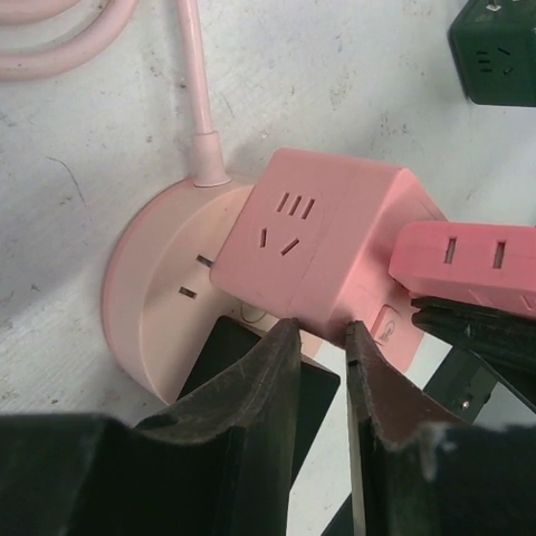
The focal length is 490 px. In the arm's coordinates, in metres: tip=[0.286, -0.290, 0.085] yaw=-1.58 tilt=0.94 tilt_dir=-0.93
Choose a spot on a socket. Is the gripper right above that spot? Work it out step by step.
Socket: pixel (163, 302)
Where the gripper would land: (320, 328)
Error right in the image ≈ -0.022 m
Error up in the image ≈ -0.001 m
Image right, in the arm's axes = (cos(yaw), sin(yaw)) = (cos(-1.58), sin(-1.58)) = (-0.009, -1.000)
Image up, in the arm's axes = (-sin(yaw), cos(yaw)) = (1.000, -0.009)
Move = error right · image right + error up · image up = -0.022 · (-0.009, -1.000) + (-0.001) · (1.000, -0.009) = (-0.001, 0.022) m
New position = tip + move = (0.286, -0.290) + (-0.001, 0.022) = (0.285, -0.268) m
Distance to move = √((-0.001)² + 0.022²) = 0.022 m
Lined up (within 0.02 m)? 0.022 ≥ 0.02, so no
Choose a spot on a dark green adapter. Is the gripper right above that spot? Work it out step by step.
Dark green adapter: pixel (511, 36)
Where the gripper would land: (320, 328)
Error right in the image ≈ 0.195 m
Error up in the image ≈ 0.097 m
Image right, in the arm's axes = (cos(yaw), sin(yaw)) = (cos(-1.58), sin(-1.58)) = (-0.009, -1.000)
Image up, in the arm's axes = (-sin(yaw), cos(yaw)) = (1.000, -0.009)
Move = error right · image right + error up · image up = 0.195 · (-0.009, -1.000) + 0.097 · (1.000, -0.009) = (0.095, -0.196) m
New position = tip + move = (0.286, -0.290) + (0.095, -0.196) = (0.381, -0.486) m
Distance to move = √(0.095² + (-0.196)²) = 0.218 m
Lined up (within 0.02 m)? 0.218 ≥ 0.02, so no
